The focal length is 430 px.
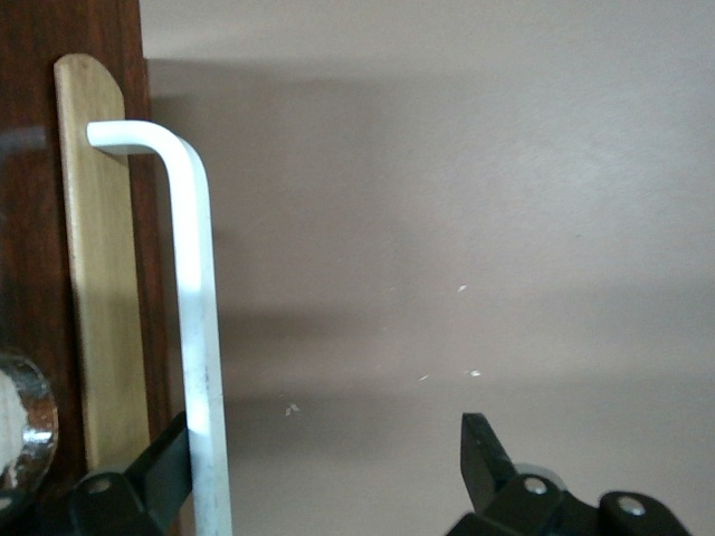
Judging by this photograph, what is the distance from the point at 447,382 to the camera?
0.28 m

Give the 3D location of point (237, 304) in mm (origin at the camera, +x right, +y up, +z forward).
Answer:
(-82, -21, 287)

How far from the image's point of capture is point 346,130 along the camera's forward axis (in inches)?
10.80

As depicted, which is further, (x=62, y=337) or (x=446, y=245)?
(x=446, y=245)

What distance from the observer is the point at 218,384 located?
133mm

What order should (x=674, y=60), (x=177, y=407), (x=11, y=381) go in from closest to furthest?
1. (x=11, y=381)
2. (x=177, y=407)
3. (x=674, y=60)

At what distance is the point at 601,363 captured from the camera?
10.48 inches

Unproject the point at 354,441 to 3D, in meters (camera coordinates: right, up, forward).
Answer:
(-0.004, -0.111, 0.284)

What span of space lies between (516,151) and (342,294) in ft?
0.46

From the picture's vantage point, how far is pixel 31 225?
11.9cm

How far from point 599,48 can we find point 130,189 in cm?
26.9

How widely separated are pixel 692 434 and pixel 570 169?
0.587 feet

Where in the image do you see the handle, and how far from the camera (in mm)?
[201, 335], 126 mm

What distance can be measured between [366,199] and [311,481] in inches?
7.51

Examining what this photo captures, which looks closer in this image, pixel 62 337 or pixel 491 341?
pixel 62 337

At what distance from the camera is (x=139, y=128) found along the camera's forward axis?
0.13m

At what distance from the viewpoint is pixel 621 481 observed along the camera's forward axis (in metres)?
0.27

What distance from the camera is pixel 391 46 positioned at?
0.27 meters
